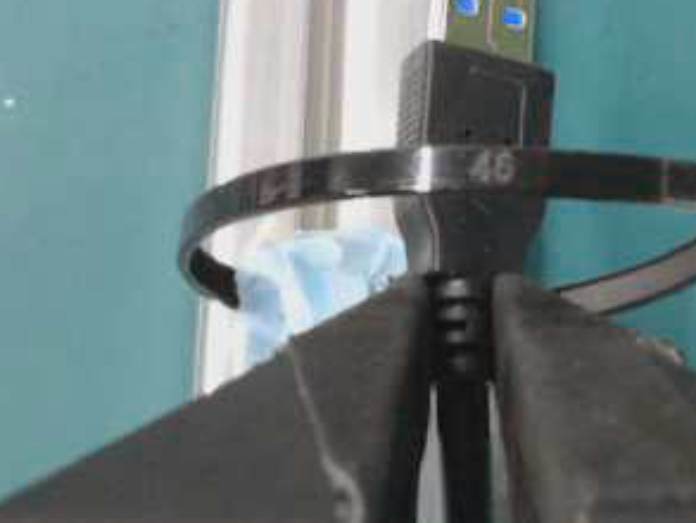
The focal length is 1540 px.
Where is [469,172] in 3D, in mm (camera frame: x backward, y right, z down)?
(-159, 13, -9)

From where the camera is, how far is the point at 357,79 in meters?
0.202

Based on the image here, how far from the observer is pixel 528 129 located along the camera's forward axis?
167mm

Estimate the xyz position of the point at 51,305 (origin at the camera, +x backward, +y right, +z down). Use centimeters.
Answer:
(-21.2, -4.0, 0.6)

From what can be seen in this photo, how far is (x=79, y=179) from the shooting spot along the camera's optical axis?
8.64 inches

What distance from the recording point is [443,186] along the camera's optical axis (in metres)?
0.159

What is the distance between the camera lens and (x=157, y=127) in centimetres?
22.4

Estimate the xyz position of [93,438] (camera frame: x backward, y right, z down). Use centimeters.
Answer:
(-20.6, -3.4, 2.3)

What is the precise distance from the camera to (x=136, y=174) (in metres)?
0.221

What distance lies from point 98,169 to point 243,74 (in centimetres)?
3.2

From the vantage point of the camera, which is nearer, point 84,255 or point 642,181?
point 642,181

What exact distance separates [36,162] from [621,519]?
0.155 metres

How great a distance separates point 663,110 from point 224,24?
0.234 feet

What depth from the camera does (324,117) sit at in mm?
200

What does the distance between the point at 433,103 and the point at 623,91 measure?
0.079 meters

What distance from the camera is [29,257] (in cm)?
21.4

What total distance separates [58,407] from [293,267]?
0.137 feet

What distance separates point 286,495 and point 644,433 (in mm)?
24

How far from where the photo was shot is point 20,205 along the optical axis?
21.7 cm
